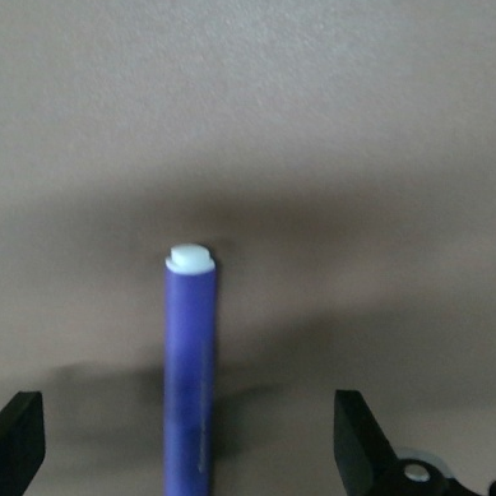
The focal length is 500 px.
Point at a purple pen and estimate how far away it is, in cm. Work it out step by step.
Position in the image: (189, 264)
Edge pixels: (164, 379), (213, 380)
Apparent size = √((213 - 164)² + (380 - 379)²) = 49 px
Physical size ≈ 1.5 cm
Distance from the camera = focal length × physical size / apparent size = 500 × 1.5 / 49 = 15.3 cm
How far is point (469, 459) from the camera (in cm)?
16.3
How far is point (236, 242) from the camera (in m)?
0.154
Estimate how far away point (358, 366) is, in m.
0.159
